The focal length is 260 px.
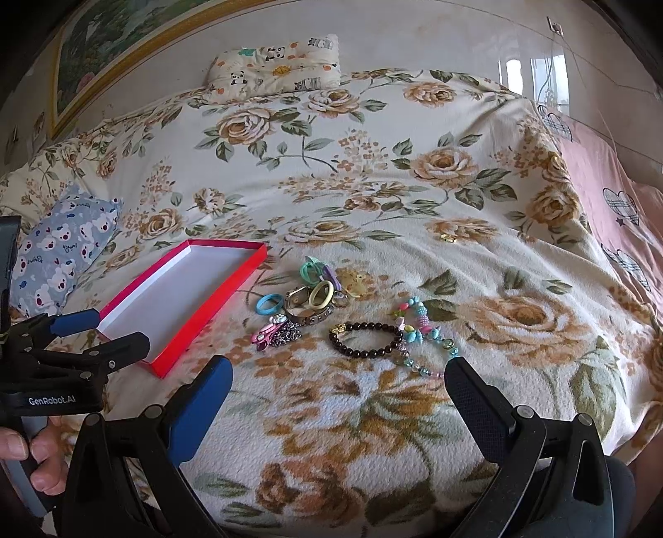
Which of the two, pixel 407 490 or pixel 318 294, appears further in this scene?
pixel 318 294

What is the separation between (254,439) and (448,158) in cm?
71.5

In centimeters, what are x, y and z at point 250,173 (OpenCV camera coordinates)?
(-23.5, -30.3, 62.6)

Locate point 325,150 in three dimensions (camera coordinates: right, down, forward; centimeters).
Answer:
(-2.9, -35.4, 61.5)

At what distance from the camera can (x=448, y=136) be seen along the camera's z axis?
574mm

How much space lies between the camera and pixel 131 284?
0.34 metres

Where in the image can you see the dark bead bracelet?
[367,339]

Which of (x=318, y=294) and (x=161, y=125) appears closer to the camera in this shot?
(x=318, y=294)

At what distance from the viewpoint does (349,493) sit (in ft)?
0.43

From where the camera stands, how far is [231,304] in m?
0.33

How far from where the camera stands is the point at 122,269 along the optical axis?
0.48 m

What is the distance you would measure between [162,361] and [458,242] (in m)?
0.46

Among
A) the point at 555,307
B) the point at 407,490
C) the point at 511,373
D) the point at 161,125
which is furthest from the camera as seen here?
the point at 161,125

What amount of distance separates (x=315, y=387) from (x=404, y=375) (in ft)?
0.25

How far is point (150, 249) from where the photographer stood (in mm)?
540

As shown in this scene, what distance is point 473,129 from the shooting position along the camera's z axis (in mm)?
546

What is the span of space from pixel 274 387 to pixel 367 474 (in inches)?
4.26

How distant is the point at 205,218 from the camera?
623 millimetres
